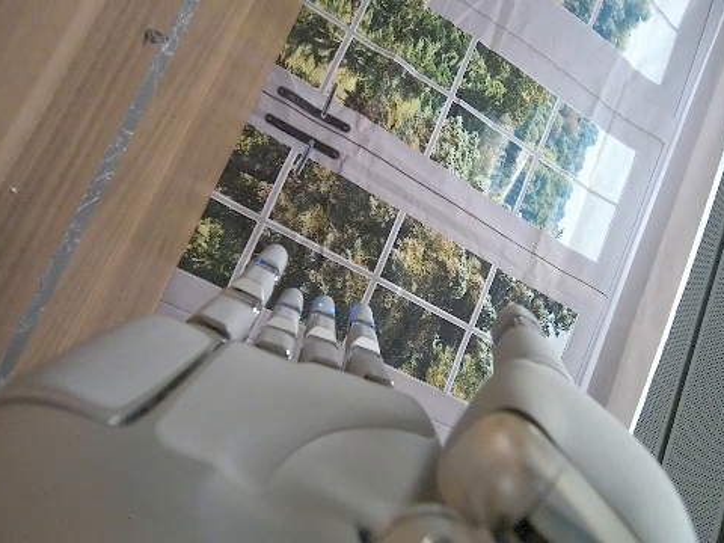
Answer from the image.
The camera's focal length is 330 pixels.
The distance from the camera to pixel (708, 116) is 692 mm.
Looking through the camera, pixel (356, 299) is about 550 mm away.
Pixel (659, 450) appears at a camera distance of 1097 mm.
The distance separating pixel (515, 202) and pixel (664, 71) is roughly 431 mm.
